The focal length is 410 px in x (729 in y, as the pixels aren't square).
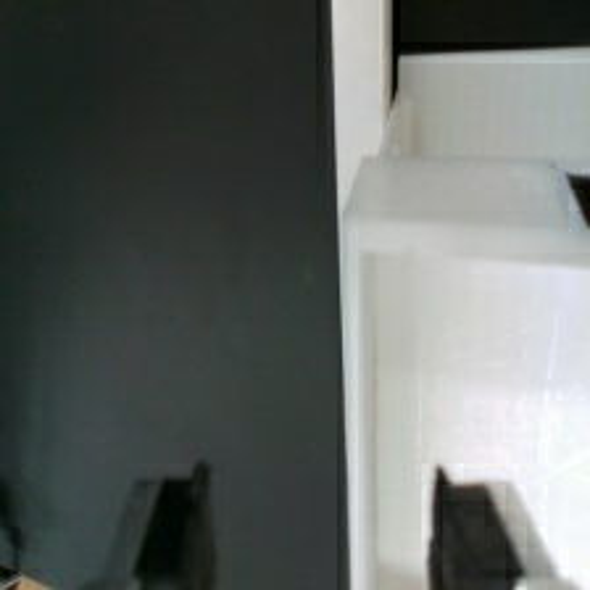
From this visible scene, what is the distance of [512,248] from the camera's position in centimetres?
8.1

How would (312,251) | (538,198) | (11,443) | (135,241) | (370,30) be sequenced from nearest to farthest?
(538,198) < (370,30) < (312,251) < (135,241) < (11,443)

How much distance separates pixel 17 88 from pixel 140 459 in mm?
166

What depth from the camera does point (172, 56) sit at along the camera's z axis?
0.226m

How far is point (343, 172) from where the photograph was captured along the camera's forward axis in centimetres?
18.2

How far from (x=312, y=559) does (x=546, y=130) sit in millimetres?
204

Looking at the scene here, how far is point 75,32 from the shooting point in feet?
0.793

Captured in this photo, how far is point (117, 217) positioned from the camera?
26.7 centimetres

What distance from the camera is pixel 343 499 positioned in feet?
0.876

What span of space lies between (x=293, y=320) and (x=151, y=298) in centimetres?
9.9

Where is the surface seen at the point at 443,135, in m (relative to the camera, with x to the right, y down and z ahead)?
(0.067, -0.040, 0.193)

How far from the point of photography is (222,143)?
0.231 metres

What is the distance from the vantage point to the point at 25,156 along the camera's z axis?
0.278 m

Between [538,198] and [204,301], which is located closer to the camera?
[538,198]

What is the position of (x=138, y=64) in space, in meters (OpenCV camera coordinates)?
(-0.090, -0.071, 0.234)

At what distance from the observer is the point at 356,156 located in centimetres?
17.8

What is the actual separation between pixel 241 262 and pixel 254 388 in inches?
1.98

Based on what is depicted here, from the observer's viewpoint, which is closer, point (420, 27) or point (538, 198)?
point (538, 198)

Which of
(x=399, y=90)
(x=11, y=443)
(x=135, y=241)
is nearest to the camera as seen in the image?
(x=399, y=90)

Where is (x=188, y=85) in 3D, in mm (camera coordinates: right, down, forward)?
(-61, -63, 228)

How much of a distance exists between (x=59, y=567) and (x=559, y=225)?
44.4 cm

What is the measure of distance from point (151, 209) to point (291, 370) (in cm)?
10.3

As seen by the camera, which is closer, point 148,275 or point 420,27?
point 420,27
